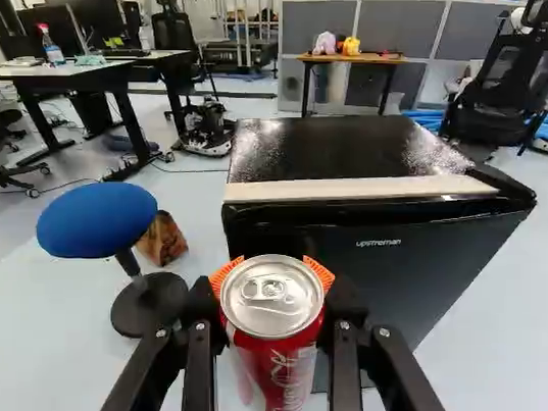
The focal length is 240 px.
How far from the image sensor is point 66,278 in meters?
1.185

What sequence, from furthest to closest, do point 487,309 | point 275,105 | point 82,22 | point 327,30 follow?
point 275,105 > point 327,30 > point 82,22 > point 487,309

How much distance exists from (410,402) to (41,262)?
5.915ft

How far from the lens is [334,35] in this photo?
279.1cm

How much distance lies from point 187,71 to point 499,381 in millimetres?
3250

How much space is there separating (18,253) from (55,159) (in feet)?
4.615

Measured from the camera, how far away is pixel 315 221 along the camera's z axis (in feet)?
1.176

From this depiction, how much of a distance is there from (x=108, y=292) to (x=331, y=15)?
3.165 meters

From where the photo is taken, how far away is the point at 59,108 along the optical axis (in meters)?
3.894

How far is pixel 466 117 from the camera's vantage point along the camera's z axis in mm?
1715

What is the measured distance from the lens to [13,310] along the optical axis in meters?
1.038

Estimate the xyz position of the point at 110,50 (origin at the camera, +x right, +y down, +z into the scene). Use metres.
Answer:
(-1.218, -1.152, 1.893)

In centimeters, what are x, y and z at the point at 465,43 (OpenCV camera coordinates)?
(193.1, -162.6, 257.4)

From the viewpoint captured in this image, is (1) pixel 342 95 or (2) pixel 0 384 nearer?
(2) pixel 0 384

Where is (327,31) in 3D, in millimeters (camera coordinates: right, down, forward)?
(570, -1863, 2790)

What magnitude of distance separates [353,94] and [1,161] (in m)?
3.838

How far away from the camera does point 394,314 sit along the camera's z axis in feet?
1.641

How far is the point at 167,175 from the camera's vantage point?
204.2 centimetres

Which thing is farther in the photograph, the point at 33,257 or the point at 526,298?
the point at 33,257

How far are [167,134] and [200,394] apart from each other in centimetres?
312.2

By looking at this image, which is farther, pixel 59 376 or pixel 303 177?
pixel 59 376

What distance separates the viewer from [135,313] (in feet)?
3.084

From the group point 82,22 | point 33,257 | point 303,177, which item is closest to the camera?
point 303,177
